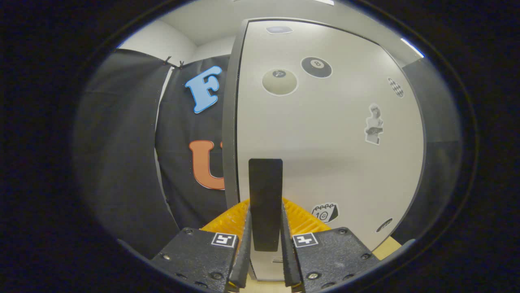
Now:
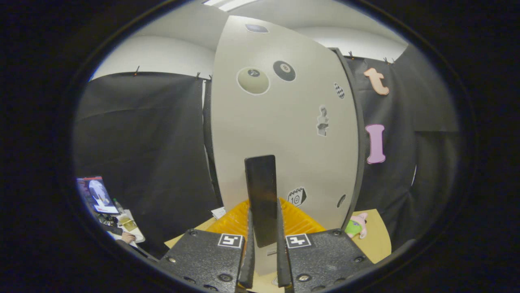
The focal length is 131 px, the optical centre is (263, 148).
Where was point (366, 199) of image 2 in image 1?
hidden
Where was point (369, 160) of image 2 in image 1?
hidden
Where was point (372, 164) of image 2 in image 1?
hidden
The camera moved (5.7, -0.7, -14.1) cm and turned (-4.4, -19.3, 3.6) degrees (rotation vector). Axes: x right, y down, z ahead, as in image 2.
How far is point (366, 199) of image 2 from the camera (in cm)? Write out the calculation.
In image 1: hidden, so can't triangulate
Estimated depth ~ 71.4 cm
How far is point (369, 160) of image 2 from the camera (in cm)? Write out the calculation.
In image 1: hidden, so can't triangulate
Estimated depth ~ 69.9 cm
